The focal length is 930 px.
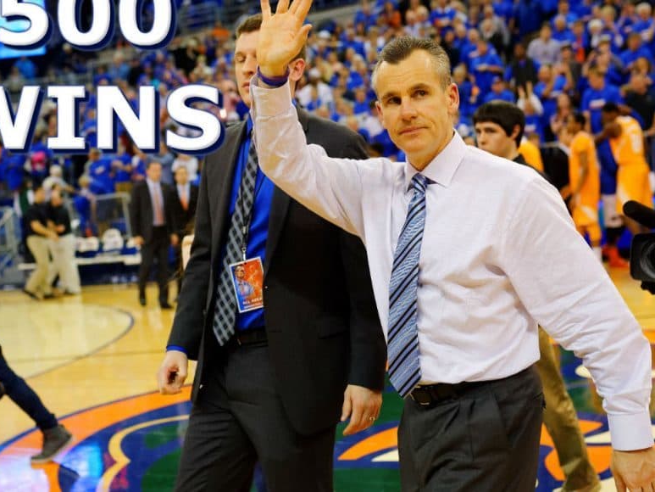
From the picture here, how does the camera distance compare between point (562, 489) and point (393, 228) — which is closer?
point (393, 228)

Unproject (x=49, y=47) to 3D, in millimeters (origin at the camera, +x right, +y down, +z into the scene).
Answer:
(-7913, -5640, 26896)

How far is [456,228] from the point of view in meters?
2.18

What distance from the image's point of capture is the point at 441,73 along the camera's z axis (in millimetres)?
2296

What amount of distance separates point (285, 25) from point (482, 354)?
2.99 feet

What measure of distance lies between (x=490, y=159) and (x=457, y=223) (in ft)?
0.65

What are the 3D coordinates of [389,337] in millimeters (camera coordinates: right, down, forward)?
(151, 222, 2263)

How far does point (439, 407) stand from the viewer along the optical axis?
7.24ft

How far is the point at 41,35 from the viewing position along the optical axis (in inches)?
175

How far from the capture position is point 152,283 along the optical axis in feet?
49.8

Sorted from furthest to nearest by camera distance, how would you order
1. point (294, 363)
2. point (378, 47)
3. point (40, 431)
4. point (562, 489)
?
point (378, 47)
point (40, 431)
point (562, 489)
point (294, 363)

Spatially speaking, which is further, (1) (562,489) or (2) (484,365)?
(1) (562,489)

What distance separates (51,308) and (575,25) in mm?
9199

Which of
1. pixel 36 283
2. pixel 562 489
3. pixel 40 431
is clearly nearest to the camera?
pixel 562 489

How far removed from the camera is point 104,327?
10.7 m

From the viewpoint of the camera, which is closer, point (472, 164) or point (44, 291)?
point (472, 164)

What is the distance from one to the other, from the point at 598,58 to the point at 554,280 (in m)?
12.3

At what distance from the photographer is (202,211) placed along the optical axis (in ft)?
9.74

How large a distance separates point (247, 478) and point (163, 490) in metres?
2.19

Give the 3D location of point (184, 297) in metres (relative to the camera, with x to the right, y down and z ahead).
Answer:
(-0.45, 0.16, 2.96)

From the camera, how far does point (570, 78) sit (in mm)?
13912

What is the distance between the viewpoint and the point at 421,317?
87.6 inches

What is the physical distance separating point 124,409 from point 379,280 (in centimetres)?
466
